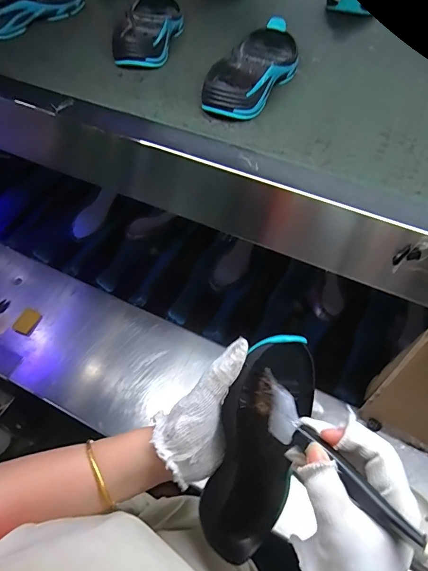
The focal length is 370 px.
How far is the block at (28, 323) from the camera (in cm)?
75.6
